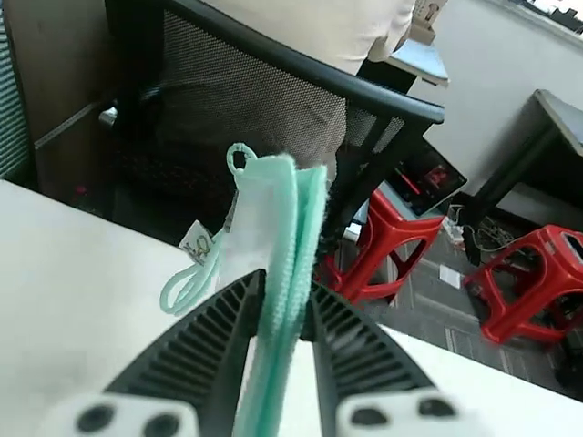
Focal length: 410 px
Query: Report the depth value at the point at (25, 339). Answer in a sentence.
Result: The camera depth at the point at (25, 339) is 0.329 m.
Query: Report the depth value at the point at (79, 366). Answer in a sentence.
Result: The camera depth at the point at (79, 366) is 0.330 m.
Query: Report the depth value at the point at (384, 225). Answer in a sentence.
Result: The camera depth at the point at (384, 225) is 1.190 m.
Query: Report the depth value at the point at (520, 150). Answer in a sentence.
Result: The camera depth at the point at (520, 150) is 1.996 m.
